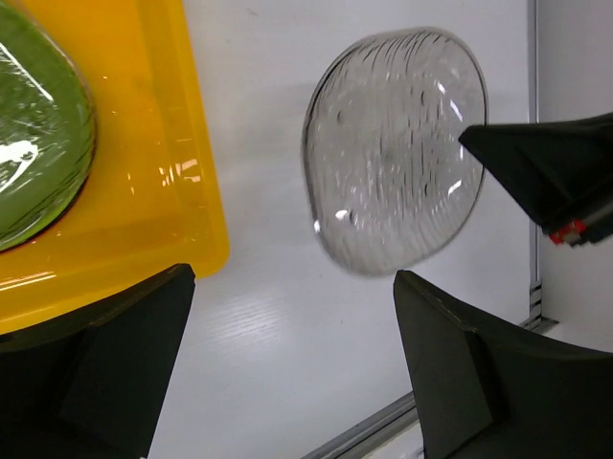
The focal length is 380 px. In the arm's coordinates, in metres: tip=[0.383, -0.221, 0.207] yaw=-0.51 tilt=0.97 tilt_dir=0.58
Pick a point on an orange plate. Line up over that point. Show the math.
Orange plate: at (146, 214)
Where the gripper would land: (171, 240)
Error right in the picture ≈ -0.020 m
Error up in the picture ≈ 0.021 m
Picture right, in the arm's axes = (cos(yaw), sin(yaw)) = (cos(-0.51), sin(-0.51)) = (0.873, -0.488)
Picture up, in the arm's axes = (-sin(yaw), cos(yaw)) = (0.488, 0.873)
Move = error right * picture right + error up * picture up = -0.020 * (0.873, -0.488) + 0.021 * (0.488, 0.873) = (-0.007, 0.028) m
New position = tip + move = (0.383, -0.221) + (-0.007, 0.028) = (0.376, -0.193) m
Length of the move = sqrt((-0.007)^2 + 0.028^2) = 0.029 m
Lined up before the move (within 0.02 m)? 0.029 >= 0.02, so no
